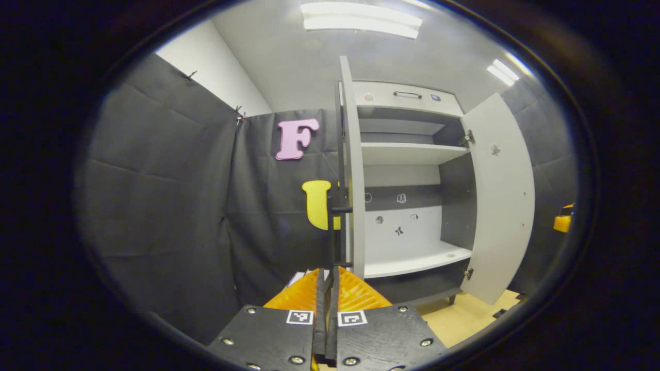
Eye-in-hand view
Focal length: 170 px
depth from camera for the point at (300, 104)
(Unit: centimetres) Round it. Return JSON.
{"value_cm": 240}

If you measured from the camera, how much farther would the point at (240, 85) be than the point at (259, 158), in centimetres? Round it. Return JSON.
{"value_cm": 69}

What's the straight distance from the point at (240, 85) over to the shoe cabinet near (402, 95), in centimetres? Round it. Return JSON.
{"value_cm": 203}

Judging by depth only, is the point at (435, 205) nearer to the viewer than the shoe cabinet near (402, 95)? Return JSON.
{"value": false}

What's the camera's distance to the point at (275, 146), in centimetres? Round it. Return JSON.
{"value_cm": 75}

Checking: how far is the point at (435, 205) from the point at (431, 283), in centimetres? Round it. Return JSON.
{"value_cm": 31}

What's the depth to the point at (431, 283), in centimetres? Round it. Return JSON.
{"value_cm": 35}

